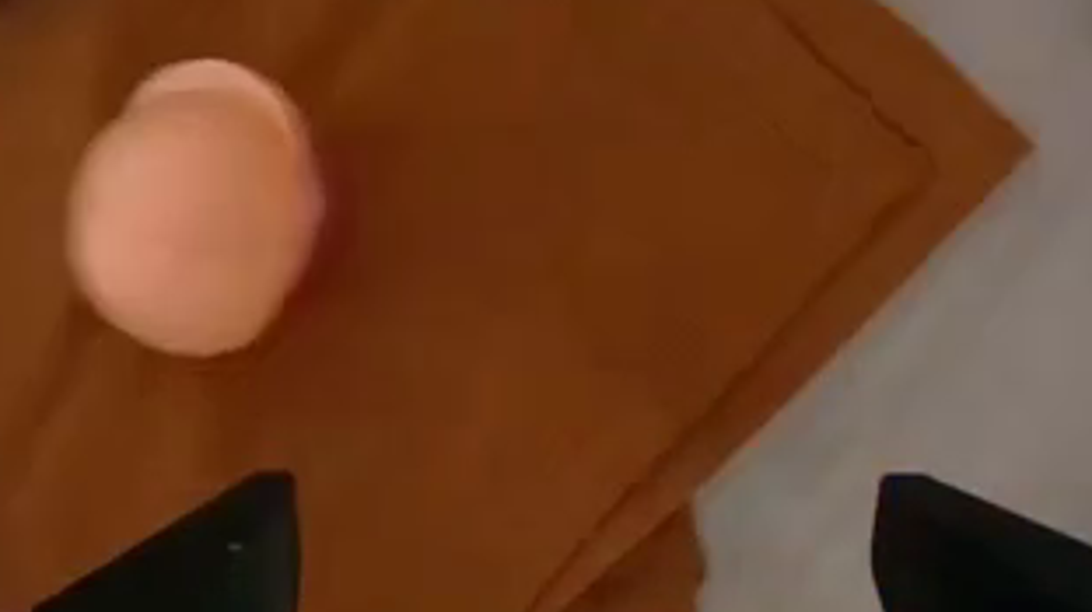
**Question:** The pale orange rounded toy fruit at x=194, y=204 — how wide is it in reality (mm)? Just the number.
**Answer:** 47

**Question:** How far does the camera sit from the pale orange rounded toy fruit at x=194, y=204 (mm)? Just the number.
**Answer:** 217

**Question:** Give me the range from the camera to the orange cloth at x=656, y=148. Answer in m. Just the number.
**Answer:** 0.240

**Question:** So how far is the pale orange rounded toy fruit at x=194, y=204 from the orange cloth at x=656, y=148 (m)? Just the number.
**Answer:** 0.096

